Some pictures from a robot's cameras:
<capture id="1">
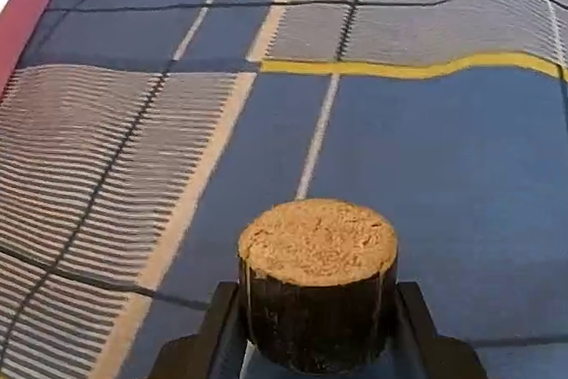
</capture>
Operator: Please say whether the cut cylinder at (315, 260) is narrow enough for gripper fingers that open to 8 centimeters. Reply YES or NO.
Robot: YES
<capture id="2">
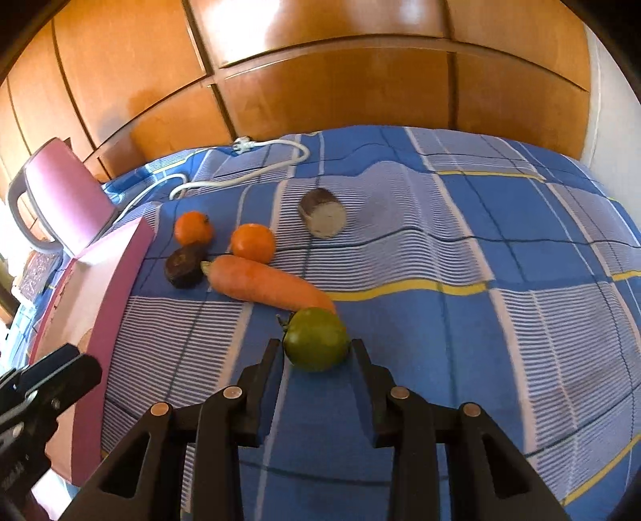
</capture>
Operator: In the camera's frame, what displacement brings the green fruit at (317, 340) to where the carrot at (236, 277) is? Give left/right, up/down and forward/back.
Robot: left 5.1 centimeters / up 2.9 centimeters / forward 4.4 centimeters
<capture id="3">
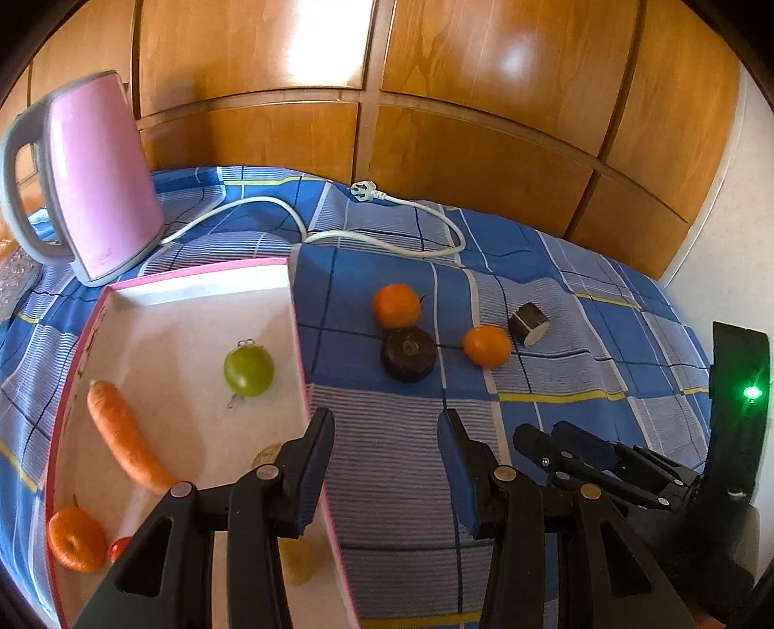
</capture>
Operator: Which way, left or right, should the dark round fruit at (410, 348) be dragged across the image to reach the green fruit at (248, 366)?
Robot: left
